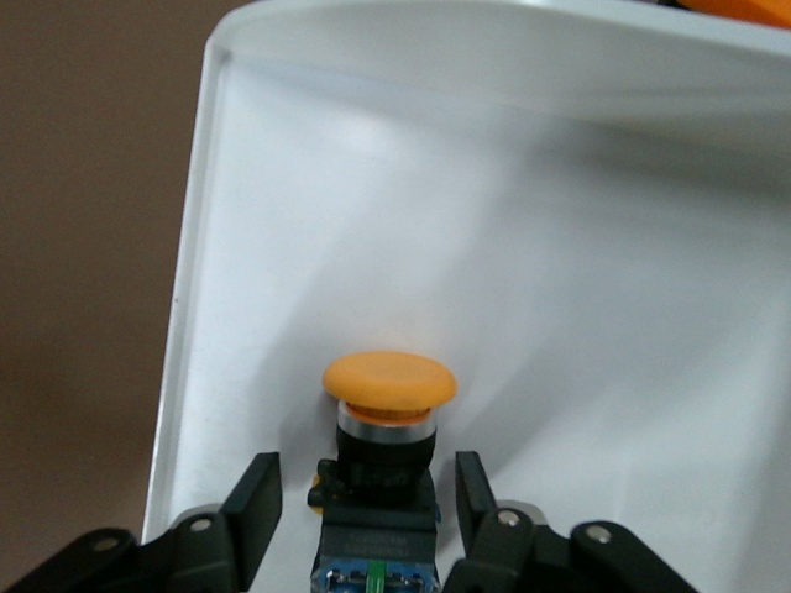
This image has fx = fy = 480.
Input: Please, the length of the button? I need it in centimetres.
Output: 4.0 cm
